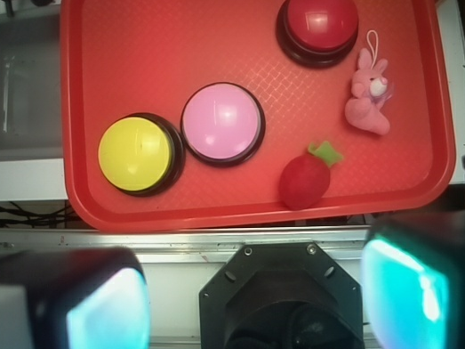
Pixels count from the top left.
How about the pink button located at <222, 122>, does it exceed 1.7 inches across? (yes/no) Yes
If you measured the red strawberry plush with a tape, what would you get along its longest side? It's 2.9 inches long.
Who is nearer to the camera, the red tray or the yellow button located at <134, 153>? The closer one is the yellow button.
How wide must the gripper open to fit around the red strawberry plush? 1.8 inches
How far away does the pink button located at <222, 122> sit from the point where this was shot? About 11.7 inches from the camera.
